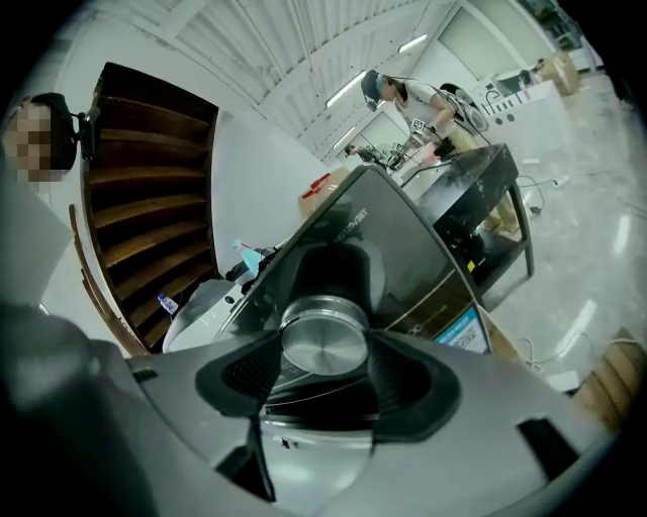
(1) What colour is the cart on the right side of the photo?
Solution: The cart is black.
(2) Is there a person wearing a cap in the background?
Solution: Yes, someone wearing a cap is in the background.
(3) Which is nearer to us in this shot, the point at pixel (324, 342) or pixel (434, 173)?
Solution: the point at pixel (324, 342)
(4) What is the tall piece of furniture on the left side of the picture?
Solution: An empty wooden shelf unit
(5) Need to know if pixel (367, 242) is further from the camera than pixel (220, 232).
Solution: no
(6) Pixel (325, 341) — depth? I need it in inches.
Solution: 3.5 inches
